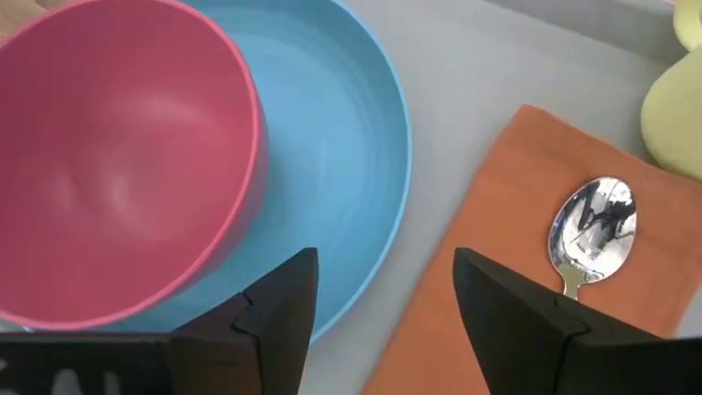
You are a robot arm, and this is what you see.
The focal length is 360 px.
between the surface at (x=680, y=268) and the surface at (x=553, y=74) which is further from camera The surface at (x=553, y=74).
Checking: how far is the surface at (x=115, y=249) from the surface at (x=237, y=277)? 6.6 centimeters.
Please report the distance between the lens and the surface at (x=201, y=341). 4.1 centimeters.
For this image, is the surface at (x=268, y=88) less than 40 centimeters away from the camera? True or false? True.
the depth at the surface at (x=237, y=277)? 21.4 centimeters.
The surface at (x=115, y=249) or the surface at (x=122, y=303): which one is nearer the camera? The surface at (x=122, y=303).
